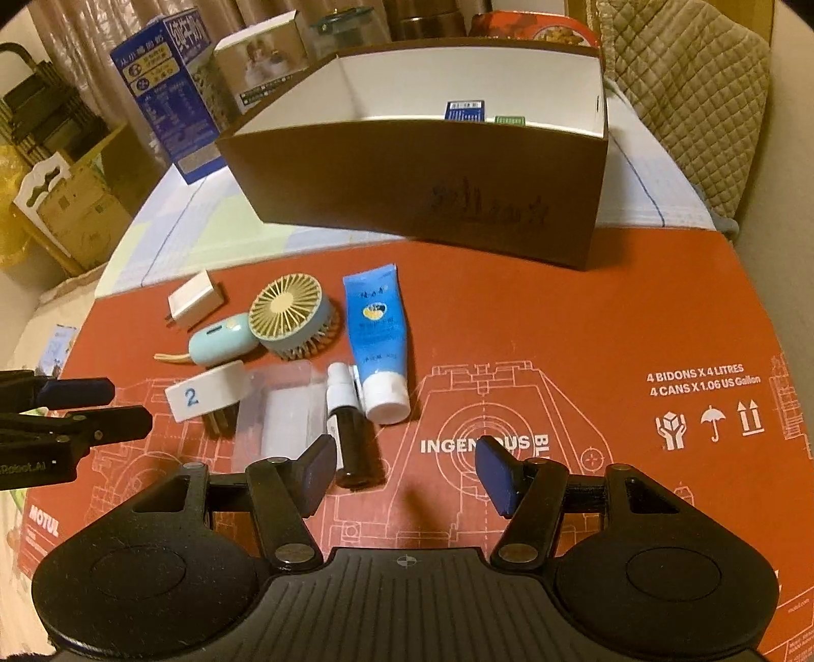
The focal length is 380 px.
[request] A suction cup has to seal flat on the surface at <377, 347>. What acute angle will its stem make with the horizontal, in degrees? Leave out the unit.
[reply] 67
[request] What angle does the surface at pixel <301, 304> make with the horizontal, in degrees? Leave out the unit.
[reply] 2
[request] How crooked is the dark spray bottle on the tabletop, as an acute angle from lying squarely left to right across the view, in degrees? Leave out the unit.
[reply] 77
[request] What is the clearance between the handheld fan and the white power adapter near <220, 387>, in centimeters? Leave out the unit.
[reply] 2
